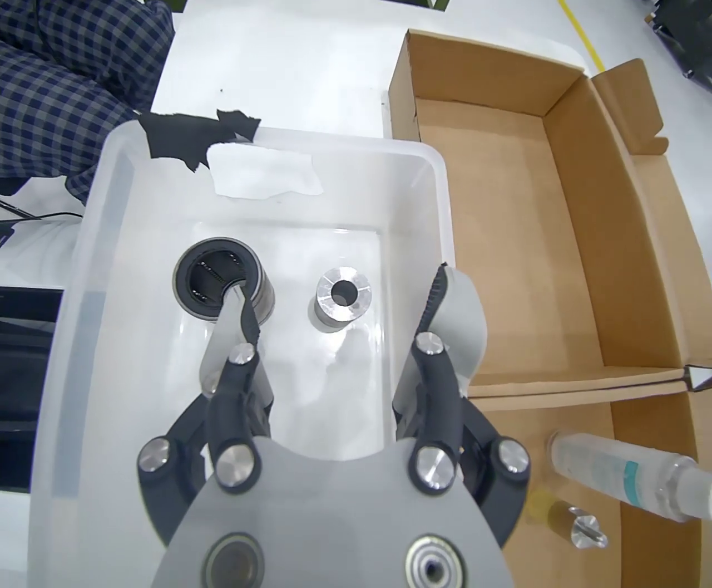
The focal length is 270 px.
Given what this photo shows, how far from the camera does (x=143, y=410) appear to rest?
0.194m

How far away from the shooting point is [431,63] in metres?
0.261

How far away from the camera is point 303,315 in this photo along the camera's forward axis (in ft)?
0.747

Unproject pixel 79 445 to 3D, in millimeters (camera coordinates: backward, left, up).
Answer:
(-129, 137, -83)

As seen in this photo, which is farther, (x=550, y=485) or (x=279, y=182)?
(x=550, y=485)

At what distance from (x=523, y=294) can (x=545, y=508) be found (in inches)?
7.03

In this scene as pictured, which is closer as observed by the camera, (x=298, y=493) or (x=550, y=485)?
(x=298, y=493)

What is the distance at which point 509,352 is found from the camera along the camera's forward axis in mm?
235

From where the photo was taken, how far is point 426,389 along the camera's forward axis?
74mm

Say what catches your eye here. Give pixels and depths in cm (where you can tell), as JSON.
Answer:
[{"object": "black cylindrical bearing", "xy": [200, 266], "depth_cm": 16.4}, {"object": "clear plastic bin", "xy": [83, 279]}, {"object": "upright silver metal bushing", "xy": [325, 292], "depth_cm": 18.2}]

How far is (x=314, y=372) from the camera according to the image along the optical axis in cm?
21.8

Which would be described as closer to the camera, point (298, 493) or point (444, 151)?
point (298, 493)

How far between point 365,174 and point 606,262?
26.1cm

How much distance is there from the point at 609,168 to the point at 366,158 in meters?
0.267

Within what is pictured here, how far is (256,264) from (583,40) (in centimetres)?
275.3

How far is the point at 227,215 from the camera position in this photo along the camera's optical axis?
23.0 cm

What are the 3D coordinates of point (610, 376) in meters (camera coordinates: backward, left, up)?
(-0.178, -0.195, -0.065)

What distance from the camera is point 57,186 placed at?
499 millimetres
